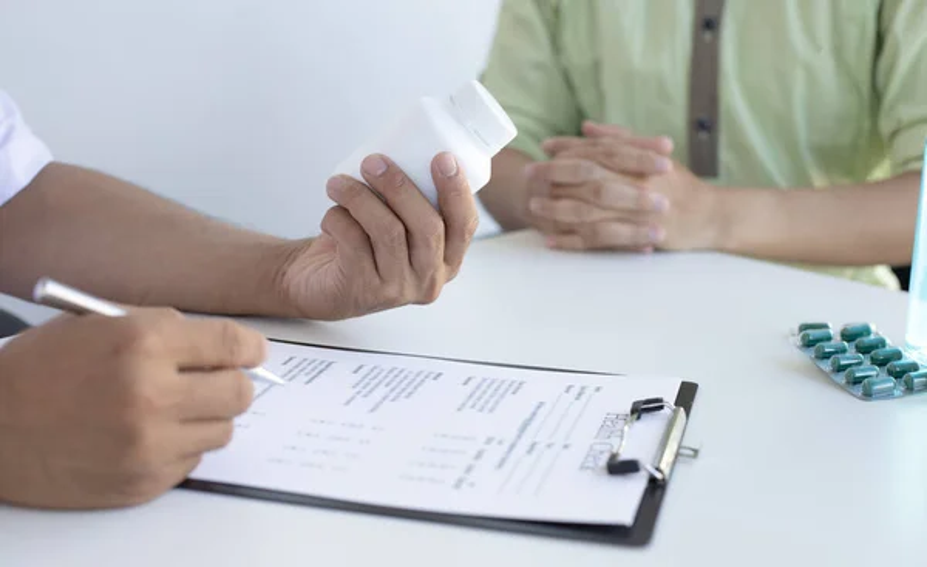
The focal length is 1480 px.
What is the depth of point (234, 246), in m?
1.125
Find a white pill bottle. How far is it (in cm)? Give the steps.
Location: (439, 135)
Opposite edges: (336, 169), (510, 119)
Size in pixels = √((510 − 336)² + (169 − 119)²) = 181 px
Physical size ≈ 10.7 cm
Distance from the camera = focal length × physical size ÷ size in pixels = 1480 × 10.7 ÷ 181 = 87.5 cm
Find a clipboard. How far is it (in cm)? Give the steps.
Location: (549, 530)
Opposite edges: (183, 488), (697, 451)
Size in pixels = √((697 − 183)² + (488 − 451)²) = 515 px
Physical size ≈ 26.8 cm
Distance from the camera = focal length × physical size ÷ size in pixels = 1480 × 26.8 ÷ 515 = 77.0 cm
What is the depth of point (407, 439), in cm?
82.2
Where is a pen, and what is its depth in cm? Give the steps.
Location: (107, 309)
Opposite edges: (36, 285), (283, 380)
Size in pixels = √((283 − 36)² + (380 − 285)²) = 265 px
Physical size ≈ 13.1 cm
Distance from the camera = focal length × physical size ÷ size in pixels = 1480 × 13.1 ÷ 265 = 73.2 cm
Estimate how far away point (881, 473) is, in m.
0.809
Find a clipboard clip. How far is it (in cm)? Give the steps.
Location: (665, 447)
Opposite edges: (626, 475), (680, 408)
Size in pixels = √((680 − 626)² + (475 − 408)²) = 86 px
Physical size ≈ 4.7 cm
Distance from the camera = focal length × physical size ÷ size in pixels = 1480 × 4.7 ÷ 86 = 80.9 cm
